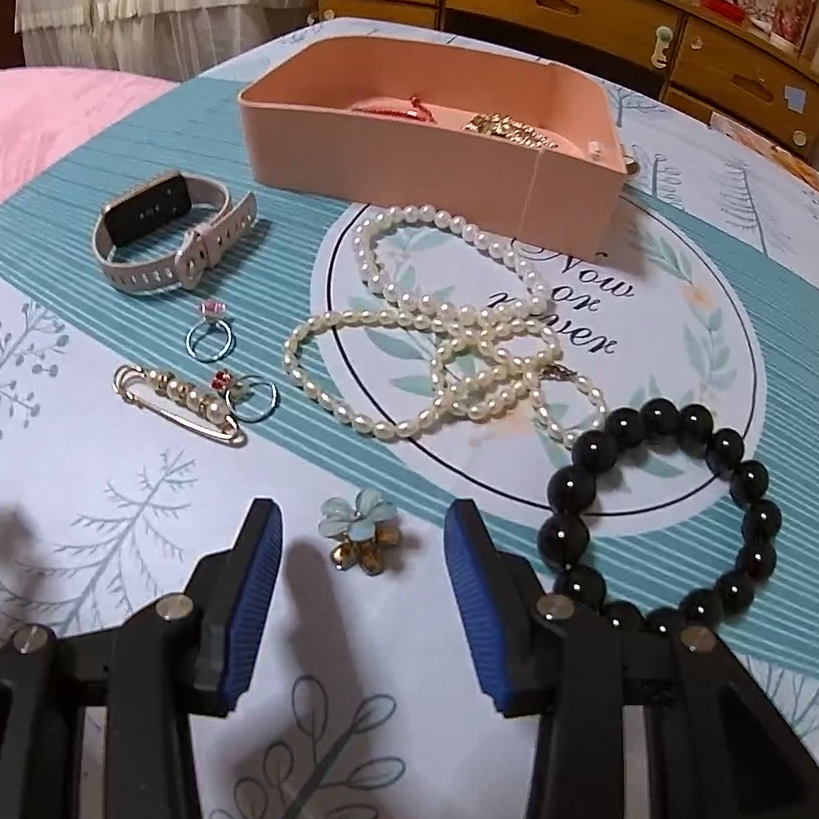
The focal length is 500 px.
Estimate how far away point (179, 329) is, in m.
0.18
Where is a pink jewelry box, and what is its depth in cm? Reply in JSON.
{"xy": [548, 198], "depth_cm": 18.5}
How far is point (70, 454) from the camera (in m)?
0.15
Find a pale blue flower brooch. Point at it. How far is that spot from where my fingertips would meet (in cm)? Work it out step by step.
Where the fingertips would meet: pixel (367, 519), depth ≈ 12.9 cm
Pale blue flower brooch: pixel (362, 525), depth ≈ 12.8 cm
Forward = object depth − fingertip depth = 12.8 − 12.9 = -0.1 cm
Right of the fingertips ≈ -0.1 cm
Down from the fingertips ≈ 0.1 cm
Total distance = √(forward² + right² + down²) = √((-0.1)² + (-0.1)² + 0.1²) = 0.2 cm
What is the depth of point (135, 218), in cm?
20.1
